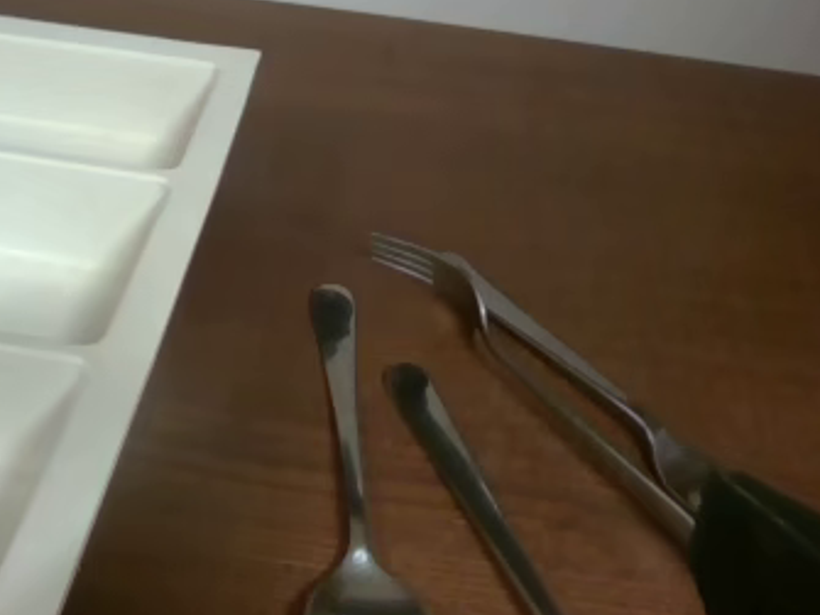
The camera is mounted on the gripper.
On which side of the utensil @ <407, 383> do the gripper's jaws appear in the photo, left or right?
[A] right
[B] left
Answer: [B]
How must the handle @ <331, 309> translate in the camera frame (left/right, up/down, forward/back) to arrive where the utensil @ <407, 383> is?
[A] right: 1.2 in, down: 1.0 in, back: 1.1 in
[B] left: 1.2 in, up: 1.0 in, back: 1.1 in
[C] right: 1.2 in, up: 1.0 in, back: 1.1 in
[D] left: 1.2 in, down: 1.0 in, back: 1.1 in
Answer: [A]
